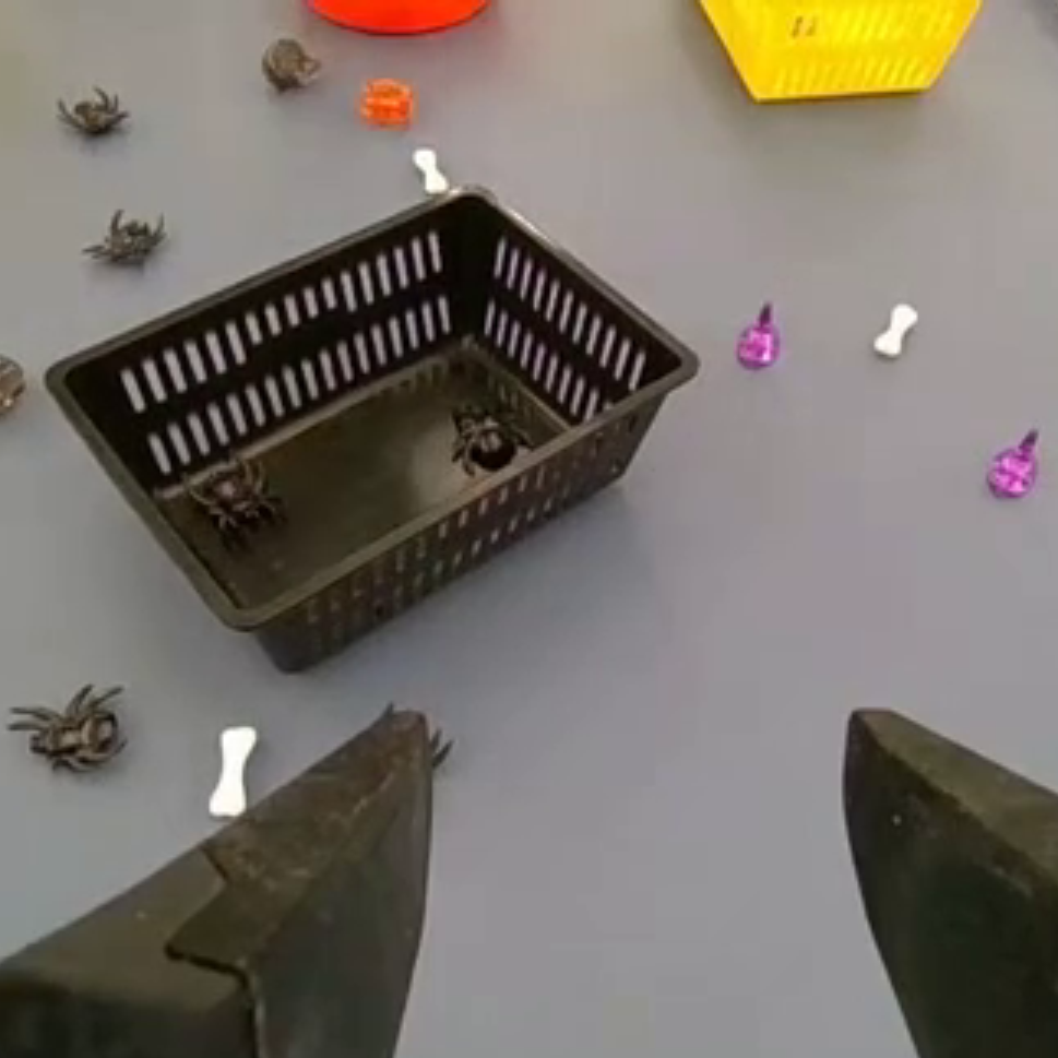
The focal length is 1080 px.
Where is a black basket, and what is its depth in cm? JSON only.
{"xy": [312, 371], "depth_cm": 34.9}
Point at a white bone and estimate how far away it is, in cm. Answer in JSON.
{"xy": [240, 738], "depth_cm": 29.0}
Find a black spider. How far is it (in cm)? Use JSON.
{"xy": [234, 492], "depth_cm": 33.8}
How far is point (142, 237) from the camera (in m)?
0.412
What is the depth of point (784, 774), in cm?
29.4
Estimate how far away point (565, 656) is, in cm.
31.4
